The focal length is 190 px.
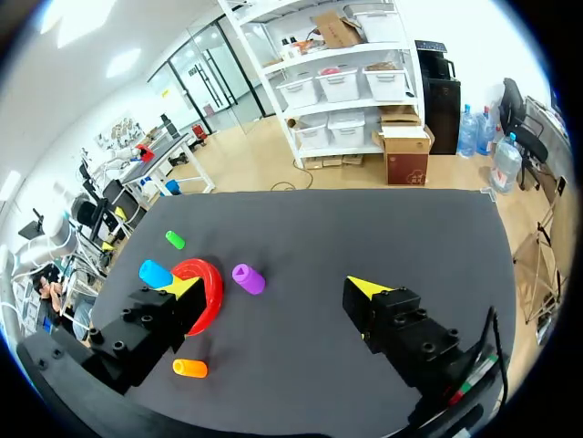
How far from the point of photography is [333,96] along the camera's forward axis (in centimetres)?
118.9

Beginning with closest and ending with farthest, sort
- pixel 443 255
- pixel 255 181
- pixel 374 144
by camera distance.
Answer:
pixel 443 255 → pixel 374 144 → pixel 255 181

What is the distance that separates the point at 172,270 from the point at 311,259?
0.32m

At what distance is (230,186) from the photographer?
6.883ft

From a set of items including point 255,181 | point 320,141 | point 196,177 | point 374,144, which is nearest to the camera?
point 374,144

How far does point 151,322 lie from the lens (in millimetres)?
53

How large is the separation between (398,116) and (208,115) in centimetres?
467.7

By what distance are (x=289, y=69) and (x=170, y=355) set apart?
2296mm

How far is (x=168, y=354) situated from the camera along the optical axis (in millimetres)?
259

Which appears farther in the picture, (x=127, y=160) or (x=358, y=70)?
(x=127, y=160)

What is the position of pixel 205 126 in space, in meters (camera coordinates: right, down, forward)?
(-1.939, -2.235, 4.342)

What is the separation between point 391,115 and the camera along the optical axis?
1100mm

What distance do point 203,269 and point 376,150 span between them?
149.0 cm

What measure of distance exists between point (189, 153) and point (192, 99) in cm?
325.7

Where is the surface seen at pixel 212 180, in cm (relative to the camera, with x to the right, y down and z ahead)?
(-89.1, -43.2, 239.6)

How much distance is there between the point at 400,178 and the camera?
114.6cm

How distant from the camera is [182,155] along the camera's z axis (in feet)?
11.19

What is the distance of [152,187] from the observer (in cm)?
290.5

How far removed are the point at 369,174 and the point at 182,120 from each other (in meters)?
5.17

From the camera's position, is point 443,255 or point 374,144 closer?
point 443,255

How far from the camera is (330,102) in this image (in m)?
1.25

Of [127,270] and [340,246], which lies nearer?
[340,246]

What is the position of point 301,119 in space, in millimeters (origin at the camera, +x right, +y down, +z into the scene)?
(176, -816, 1528)
